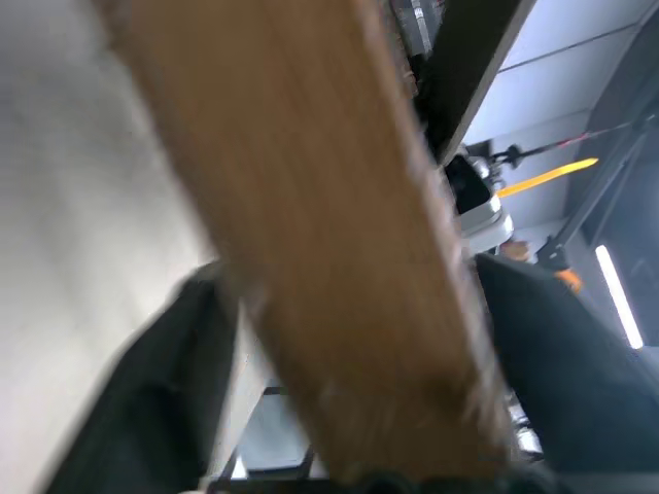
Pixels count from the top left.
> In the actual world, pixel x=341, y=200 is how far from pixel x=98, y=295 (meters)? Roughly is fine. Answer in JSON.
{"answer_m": 0.14}
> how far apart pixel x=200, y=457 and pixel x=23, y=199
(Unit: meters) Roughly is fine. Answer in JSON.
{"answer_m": 0.13}
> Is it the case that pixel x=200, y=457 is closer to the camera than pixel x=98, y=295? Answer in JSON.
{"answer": true}
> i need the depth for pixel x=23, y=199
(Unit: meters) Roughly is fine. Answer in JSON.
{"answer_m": 0.14}
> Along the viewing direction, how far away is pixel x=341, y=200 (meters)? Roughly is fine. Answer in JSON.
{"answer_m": 0.06}
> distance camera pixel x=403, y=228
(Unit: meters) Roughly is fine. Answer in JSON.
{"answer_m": 0.06}
